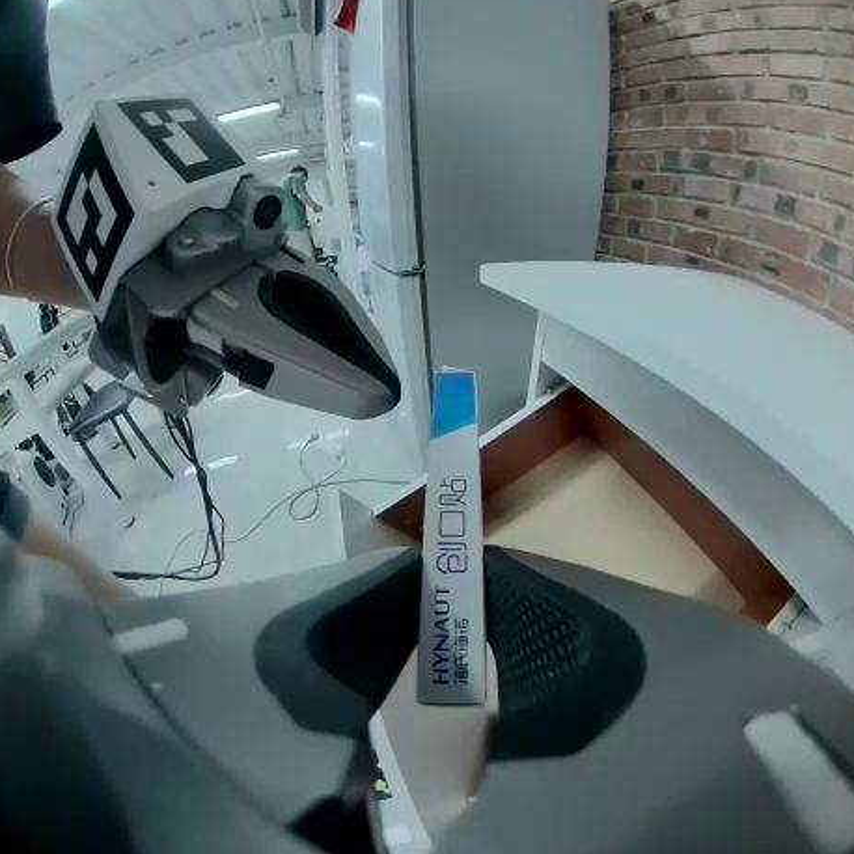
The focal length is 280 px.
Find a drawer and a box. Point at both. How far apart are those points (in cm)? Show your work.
Drawer: pixel (608, 496), depth ≈ 30.1 cm
Box: pixel (448, 560), depth ≈ 10.1 cm
Offset across the image ≈ 18.7 cm
Depth offset = 30.1 - 10.1 = 20.0 cm
Total distance = sqrt(offset across the image^2 + depth offset^2) = sqrt(18.7^2 + 20.0^2) = 27.4 cm
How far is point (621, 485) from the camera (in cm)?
30.0
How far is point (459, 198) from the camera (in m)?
0.475
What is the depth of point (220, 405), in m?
1.389
